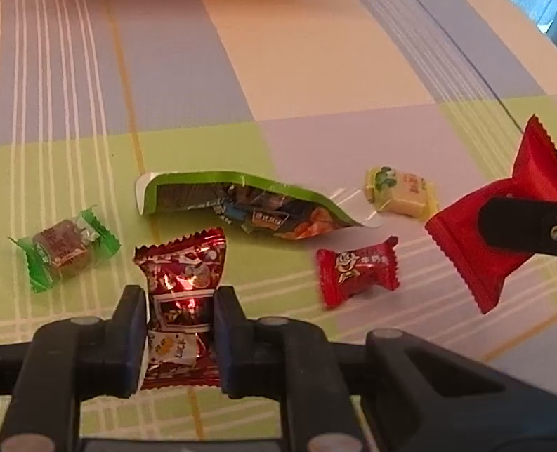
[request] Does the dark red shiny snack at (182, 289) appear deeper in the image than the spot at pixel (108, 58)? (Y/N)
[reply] N
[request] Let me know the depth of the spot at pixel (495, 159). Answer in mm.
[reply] 344
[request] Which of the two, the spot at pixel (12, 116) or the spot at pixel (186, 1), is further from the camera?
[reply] spot at pixel (186, 1)
